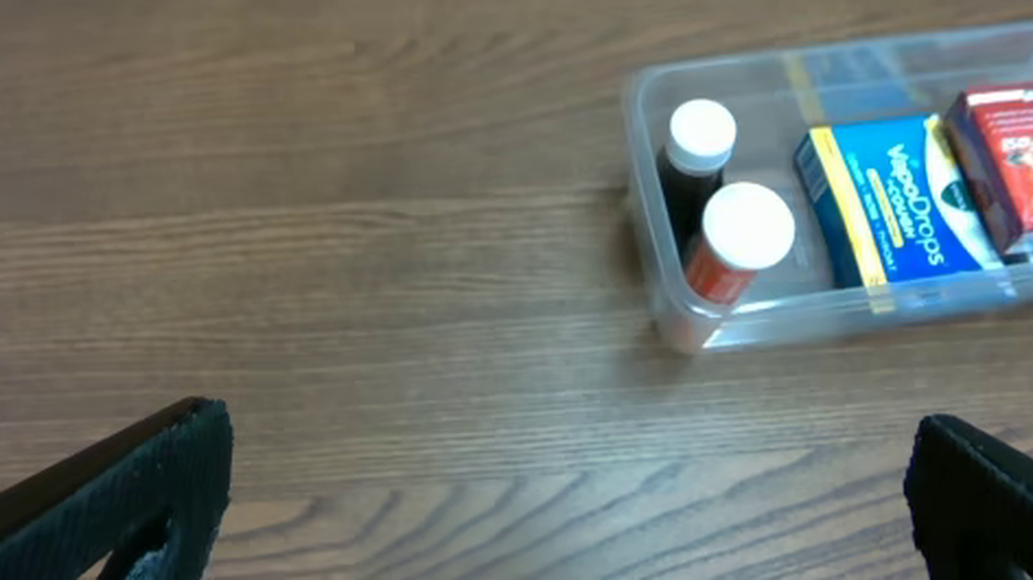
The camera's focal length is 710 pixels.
Q1. The white cap at (747, 219) — how wide is it in reality? No need to be exact.
A1. 34 mm

Q2. Quick one: depth of the white cap at (747, 219)? No need to be exact.
A2. 269 mm

